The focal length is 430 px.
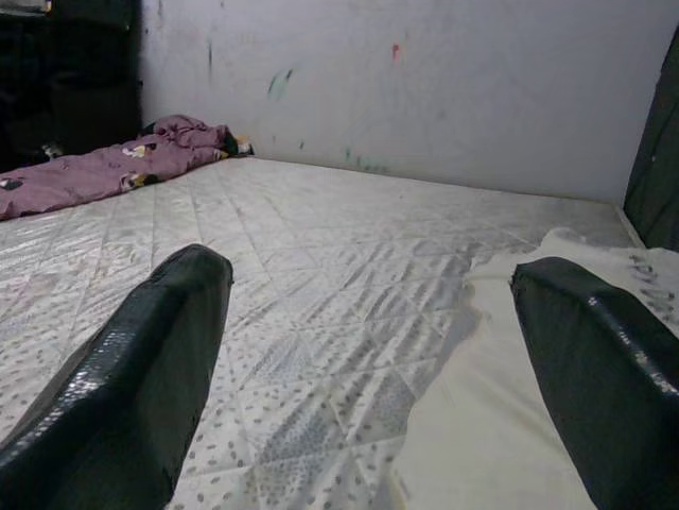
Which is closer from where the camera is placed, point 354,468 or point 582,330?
point 582,330

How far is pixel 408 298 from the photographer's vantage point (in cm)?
69.0

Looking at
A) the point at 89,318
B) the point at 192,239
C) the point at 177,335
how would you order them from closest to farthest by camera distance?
the point at 177,335
the point at 89,318
the point at 192,239

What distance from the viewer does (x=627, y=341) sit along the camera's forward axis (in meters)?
0.067

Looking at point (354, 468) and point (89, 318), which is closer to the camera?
point (354, 468)

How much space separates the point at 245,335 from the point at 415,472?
0.355 meters

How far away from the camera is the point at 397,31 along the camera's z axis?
131.0cm

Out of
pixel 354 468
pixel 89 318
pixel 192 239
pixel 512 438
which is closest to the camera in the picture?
pixel 512 438

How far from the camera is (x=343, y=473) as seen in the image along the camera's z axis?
38.9cm

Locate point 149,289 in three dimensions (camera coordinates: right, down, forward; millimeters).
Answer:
(-32, 7, 73)

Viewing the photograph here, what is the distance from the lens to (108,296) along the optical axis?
66.1 cm

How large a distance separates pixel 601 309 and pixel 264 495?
0.370 meters

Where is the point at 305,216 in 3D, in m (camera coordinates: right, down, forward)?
(-0.081, -0.080, 1.042)

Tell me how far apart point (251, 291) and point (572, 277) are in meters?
0.635

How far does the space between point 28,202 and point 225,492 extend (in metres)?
0.972

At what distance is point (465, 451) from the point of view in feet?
0.854

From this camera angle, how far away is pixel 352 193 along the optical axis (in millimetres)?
1234

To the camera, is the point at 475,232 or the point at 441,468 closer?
the point at 441,468

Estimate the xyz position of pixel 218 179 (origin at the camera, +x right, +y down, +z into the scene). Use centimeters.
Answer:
(-37.7, -22.0, 134.7)

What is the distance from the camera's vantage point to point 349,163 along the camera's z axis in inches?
59.51

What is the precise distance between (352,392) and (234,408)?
129mm

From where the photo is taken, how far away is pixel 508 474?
0.228 meters

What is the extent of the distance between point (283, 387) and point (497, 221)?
741mm
